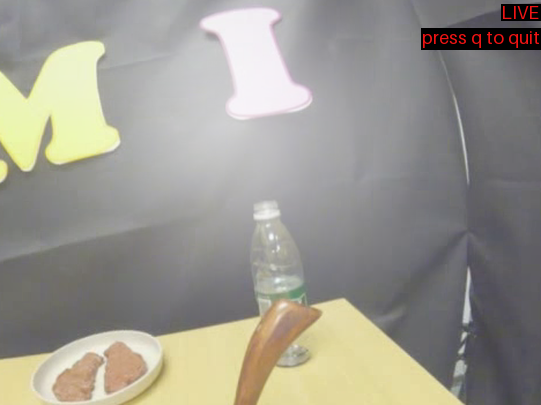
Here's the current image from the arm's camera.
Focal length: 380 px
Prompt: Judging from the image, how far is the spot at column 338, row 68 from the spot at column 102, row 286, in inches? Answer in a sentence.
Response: From the spot at column 338, row 68 to the spot at column 102, row 286 it is 28.5 in.

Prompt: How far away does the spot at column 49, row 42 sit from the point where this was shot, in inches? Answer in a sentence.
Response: From the look of it, the spot at column 49, row 42 is 25.1 in from the camera.

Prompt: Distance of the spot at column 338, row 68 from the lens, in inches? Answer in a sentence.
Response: The depth at the spot at column 338, row 68 is 30.1 in.

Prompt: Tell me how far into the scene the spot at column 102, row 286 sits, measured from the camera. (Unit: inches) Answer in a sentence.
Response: From the look of it, the spot at column 102, row 286 is 25.6 in from the camera.

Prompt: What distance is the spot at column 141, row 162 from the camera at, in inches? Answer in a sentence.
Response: Relative to the camera, the spot at column 141, row 162 sits at a depth of 26.6 in.

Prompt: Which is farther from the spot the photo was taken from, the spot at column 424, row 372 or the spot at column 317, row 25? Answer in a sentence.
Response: Of the spot at column 424, row 372 and the spot at column 317, row 25, the one sitting further away is the spot at column 317, row 25.

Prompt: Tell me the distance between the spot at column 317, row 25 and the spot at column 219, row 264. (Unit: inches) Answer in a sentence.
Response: The segment joining the spot at column 317, row 25 and the spot at column 219, row 264 has a length of 25.2 in.

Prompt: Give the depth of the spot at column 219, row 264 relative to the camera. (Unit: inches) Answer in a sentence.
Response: From the look of it, the spot at column 219, row 264 is 28.0 in from the camera.

